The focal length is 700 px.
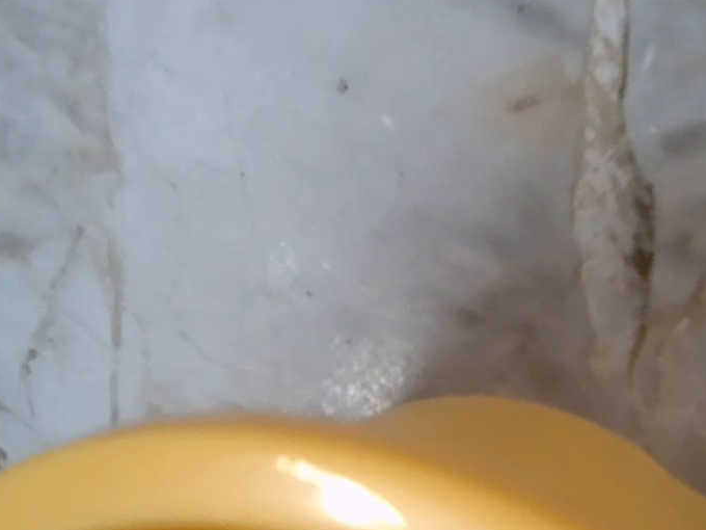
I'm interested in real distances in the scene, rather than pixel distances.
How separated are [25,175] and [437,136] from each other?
3.03 inches

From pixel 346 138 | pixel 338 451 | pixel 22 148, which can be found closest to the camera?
pixel 338 451

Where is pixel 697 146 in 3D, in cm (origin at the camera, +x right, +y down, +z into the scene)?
(4.5, -1.4, 8.9)

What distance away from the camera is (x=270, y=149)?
0.116 metres

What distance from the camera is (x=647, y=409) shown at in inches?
3.60

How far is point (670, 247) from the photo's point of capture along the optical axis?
9.0 cm

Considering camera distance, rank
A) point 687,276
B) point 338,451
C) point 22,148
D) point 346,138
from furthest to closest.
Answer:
point 22,148 > point 346,138 > point 687,276 > point 338,451

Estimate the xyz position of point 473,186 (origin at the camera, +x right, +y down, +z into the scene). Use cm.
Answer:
(1.8, -1.0, 10.2)

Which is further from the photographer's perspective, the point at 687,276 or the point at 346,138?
the point at 346,138

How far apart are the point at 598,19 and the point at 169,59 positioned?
0.067 meters

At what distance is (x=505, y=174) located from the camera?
10.0 cm

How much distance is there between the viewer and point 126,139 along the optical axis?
0.128m

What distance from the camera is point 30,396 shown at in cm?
14.0

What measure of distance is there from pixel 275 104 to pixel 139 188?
2.9 centimetres

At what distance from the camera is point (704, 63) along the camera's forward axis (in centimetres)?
8.8

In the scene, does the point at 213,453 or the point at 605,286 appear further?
the point at 605,286

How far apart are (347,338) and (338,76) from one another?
0.037m

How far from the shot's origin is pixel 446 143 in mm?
103

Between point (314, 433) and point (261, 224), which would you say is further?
point (261, 224)

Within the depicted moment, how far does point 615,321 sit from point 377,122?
0.044 metres

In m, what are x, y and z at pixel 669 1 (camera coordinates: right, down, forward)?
(0.041, -0.031, 0.090)

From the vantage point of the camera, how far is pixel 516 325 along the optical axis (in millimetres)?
100

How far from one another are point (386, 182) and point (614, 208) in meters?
0.034
